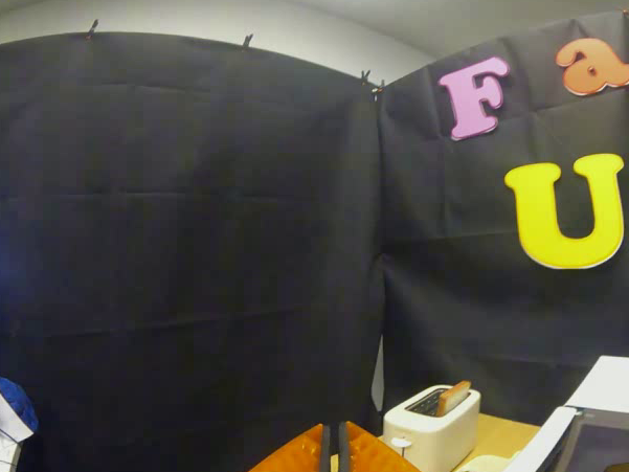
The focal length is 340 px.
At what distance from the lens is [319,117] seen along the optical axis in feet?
3.638

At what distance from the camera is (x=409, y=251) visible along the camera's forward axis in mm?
1090

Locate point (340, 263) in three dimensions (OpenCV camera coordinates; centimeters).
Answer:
(7.8, 9.3, 102.9)

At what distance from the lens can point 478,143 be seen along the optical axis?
0.926 metres

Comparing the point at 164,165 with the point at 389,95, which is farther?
the point at 389,95

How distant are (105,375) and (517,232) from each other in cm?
111.8

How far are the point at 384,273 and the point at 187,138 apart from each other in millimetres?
785

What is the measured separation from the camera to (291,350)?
89.5 centimetres

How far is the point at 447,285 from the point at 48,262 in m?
1.077

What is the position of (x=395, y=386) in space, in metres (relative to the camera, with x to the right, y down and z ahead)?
(0.272, 0.578, 1.031)

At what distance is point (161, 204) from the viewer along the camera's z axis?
0.811m

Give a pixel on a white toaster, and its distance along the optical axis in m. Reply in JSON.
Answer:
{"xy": [429, 431], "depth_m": 0.420}

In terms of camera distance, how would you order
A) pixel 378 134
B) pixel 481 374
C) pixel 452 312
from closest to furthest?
pixel 481 374 < pixel 452 312 < pixel 378 134

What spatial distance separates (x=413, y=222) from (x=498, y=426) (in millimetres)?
744

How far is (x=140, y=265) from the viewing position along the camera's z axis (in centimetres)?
75.7

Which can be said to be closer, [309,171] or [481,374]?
[481,374]

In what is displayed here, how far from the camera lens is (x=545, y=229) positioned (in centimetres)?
71.9

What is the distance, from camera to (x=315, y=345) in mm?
932
